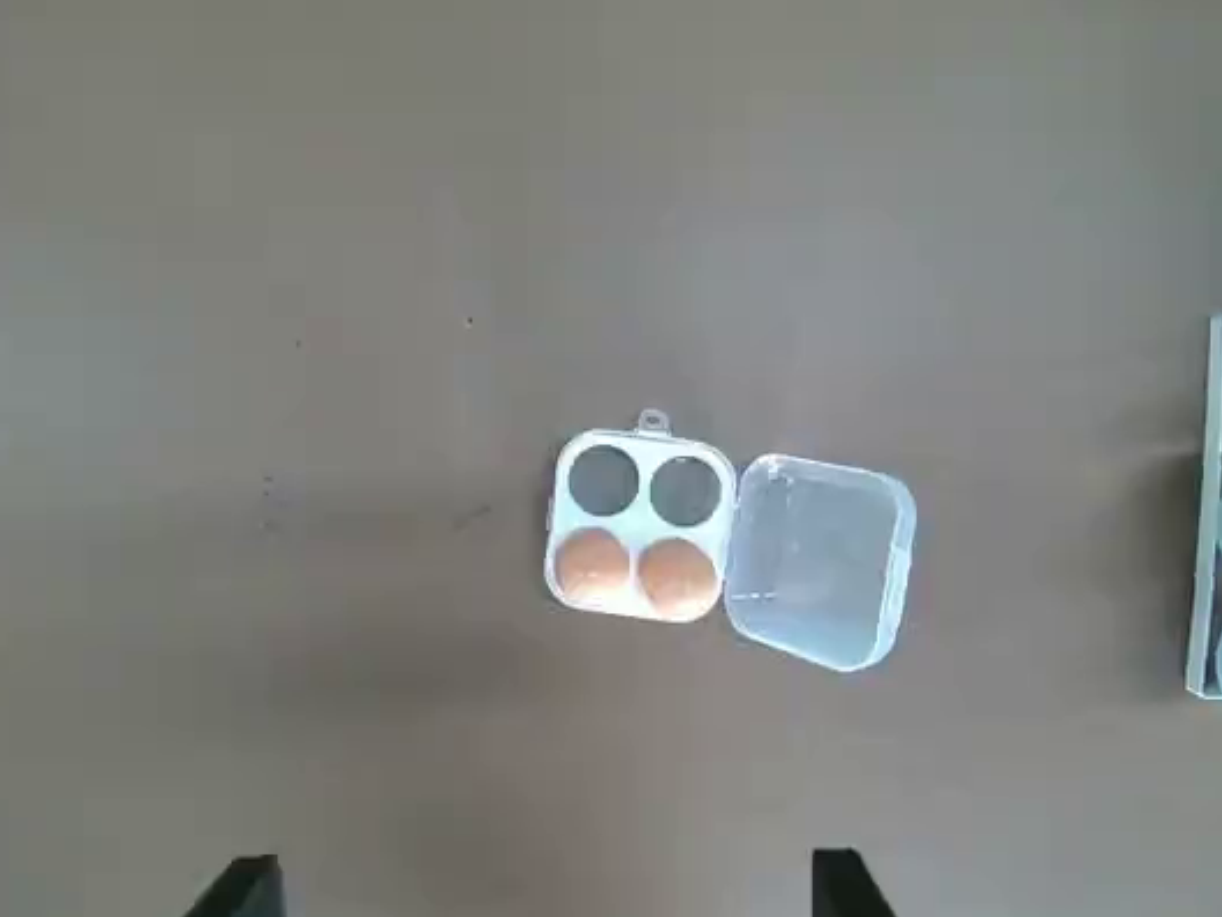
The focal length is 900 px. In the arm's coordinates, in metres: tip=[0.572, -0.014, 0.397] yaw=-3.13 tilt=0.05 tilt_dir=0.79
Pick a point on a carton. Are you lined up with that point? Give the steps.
Carton: pixel (642, 522)
Going straight down, the gripper lands at: (614, 545)
Error right in the image ≈ 0.015 m
Error up in the image ≈ 0.013 m
Image right, in the arm's axes = (cos(yaw), sin(yaw)) = (cos(-3.13), sin(-3.13)) = (-1.000, -0.012)
Image up, in the arm's axes = (-sin(yaw), cos(yaw)) = (0.012, -1.000)
Move = error right · image right + error up · image up = 0.015 · (-1.000, -0.012) + 0.013 · (0.012, -1.000) = (-0.015, -0.013) m
Target = tip + move = (0.572, -0.014) + (-0.015, -0.013) = (0.557, -0.027) m
Length of the move = √((-0.015)² + (-0.013)²) = 0.01985 m
Lined up (within 0.02 m)? 0.01985 < 0.02, so yes
